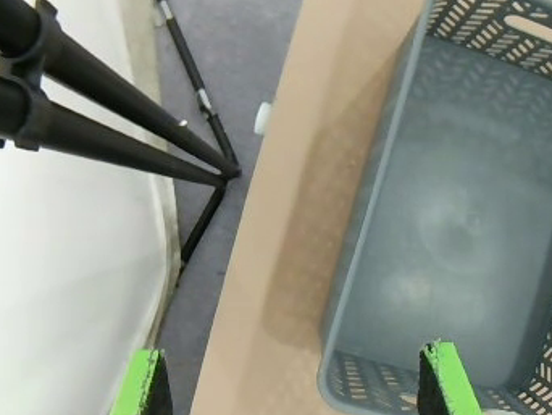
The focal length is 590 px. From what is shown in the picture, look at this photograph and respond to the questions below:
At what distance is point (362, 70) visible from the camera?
481mm

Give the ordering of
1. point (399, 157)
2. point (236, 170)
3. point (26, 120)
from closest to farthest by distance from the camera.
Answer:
1. point (26, 120)
2. point (399, 157)
3. point (236, 170)

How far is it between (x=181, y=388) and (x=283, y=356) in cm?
97.6

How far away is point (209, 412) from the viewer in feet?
1.583

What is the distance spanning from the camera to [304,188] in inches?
18.96

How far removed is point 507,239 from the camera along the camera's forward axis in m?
0.480

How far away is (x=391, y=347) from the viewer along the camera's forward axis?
0.480 meters

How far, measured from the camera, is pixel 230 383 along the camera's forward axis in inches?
19.00

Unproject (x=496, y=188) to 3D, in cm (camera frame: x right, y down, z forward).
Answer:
(18.9, -1.7, 47.9)

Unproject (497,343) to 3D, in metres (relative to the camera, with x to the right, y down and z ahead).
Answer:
(0.194, 0.120, 0.480)

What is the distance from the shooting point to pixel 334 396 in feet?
1.161

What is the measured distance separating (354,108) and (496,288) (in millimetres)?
198

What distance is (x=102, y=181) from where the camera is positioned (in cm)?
95.5

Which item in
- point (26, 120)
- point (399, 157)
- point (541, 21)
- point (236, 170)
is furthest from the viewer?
point (236, 170)

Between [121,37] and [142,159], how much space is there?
90.2cm

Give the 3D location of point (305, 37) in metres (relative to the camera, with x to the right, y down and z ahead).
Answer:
(0.024, -0.143, 0.480)

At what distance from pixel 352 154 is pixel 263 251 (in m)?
0.109

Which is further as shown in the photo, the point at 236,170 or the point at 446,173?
the point at 236,170

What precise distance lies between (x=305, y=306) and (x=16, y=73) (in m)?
0.315

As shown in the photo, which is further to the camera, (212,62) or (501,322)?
(212,62)

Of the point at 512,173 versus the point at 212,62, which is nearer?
the point at 512,173

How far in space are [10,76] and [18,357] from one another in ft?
1.799

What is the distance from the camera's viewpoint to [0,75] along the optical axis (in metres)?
0.234
